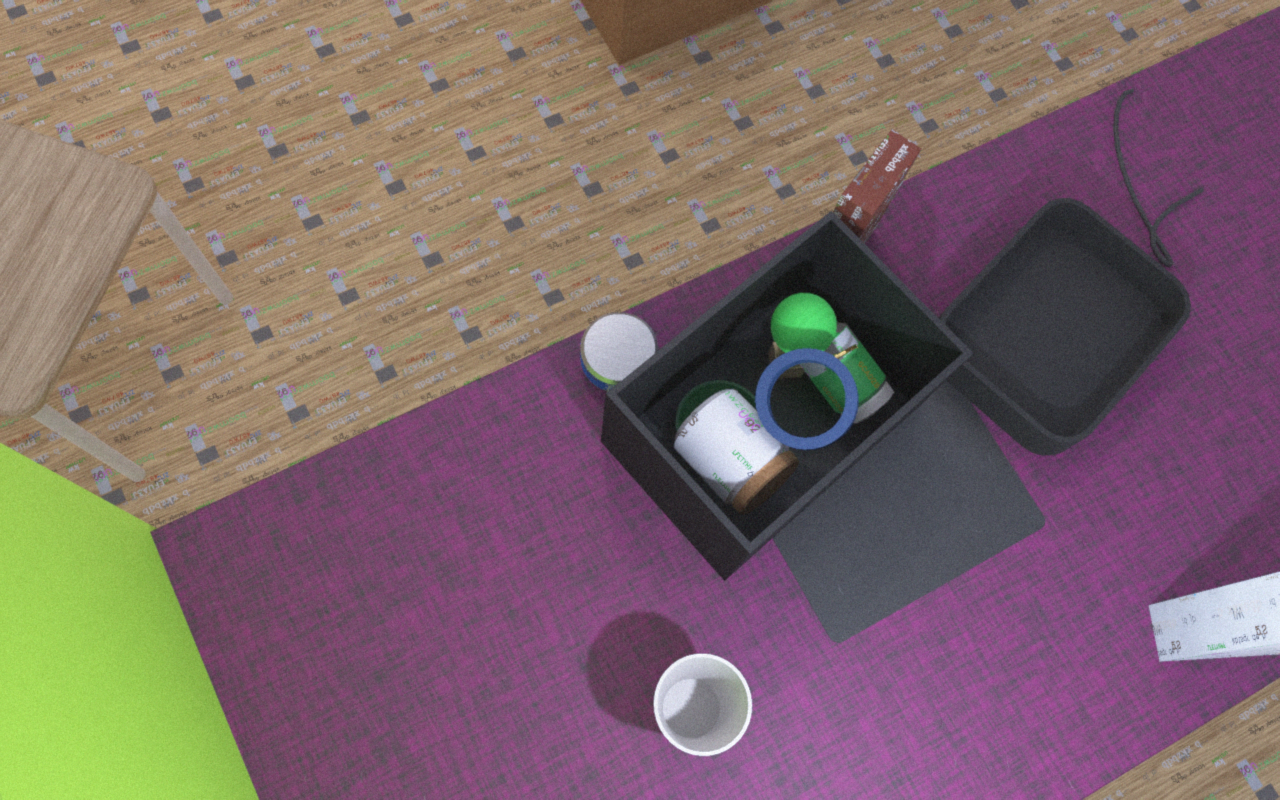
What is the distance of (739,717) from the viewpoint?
1.048 m

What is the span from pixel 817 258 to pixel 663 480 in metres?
0.303

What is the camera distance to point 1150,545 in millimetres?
1209

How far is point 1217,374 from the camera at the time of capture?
1.276 metres

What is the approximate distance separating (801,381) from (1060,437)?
280mm

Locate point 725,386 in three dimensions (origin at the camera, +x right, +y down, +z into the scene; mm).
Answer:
(93, -15, 1204)

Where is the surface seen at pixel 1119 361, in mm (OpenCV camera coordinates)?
(548, -44, 1269)

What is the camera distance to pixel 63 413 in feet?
6.891

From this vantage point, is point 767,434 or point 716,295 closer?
point 767,434

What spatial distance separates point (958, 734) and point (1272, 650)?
1.036 ft

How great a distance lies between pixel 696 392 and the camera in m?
1.201

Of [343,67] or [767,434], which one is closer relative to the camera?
[767,434]

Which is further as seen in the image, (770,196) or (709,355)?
(770,196)

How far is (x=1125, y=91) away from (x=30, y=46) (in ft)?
7.032

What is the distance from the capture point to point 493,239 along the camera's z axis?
226.5cm

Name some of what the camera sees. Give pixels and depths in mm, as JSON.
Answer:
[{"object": "jar", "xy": [860, 371], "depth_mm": 1160}]

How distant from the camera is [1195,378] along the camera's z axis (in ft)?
4.177

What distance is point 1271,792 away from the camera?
6.649 ft
